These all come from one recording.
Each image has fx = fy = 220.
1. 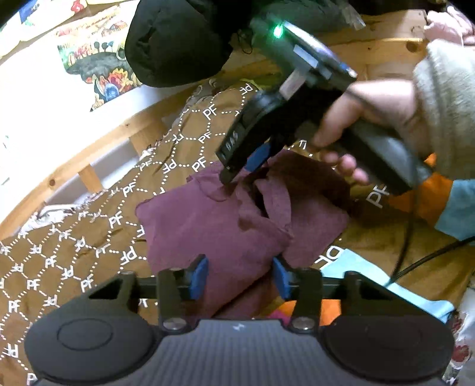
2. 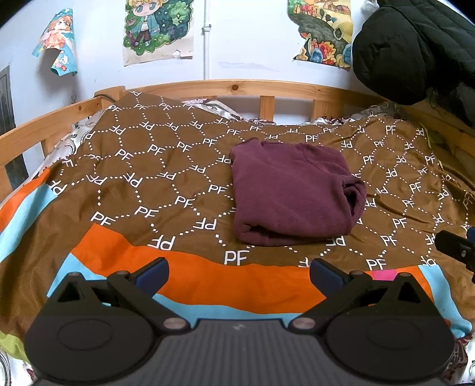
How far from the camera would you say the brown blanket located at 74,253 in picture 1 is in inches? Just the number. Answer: 14.0
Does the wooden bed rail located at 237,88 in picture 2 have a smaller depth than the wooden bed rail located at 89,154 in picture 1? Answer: No
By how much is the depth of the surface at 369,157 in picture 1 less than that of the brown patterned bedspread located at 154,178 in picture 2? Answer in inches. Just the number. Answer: 9.1
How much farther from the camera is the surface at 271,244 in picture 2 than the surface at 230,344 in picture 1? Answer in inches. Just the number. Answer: 9.5
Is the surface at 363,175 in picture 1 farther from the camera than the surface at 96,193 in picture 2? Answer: No
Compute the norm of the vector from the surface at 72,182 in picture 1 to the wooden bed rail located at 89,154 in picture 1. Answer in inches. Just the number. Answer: 3.9
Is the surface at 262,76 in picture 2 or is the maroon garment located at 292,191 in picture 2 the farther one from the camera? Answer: surface at 262,76 in picture 2
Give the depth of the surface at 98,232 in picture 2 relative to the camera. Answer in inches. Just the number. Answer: 9.4
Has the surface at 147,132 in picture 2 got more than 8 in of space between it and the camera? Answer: Yes
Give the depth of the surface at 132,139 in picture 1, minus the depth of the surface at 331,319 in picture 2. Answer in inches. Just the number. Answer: 20.7
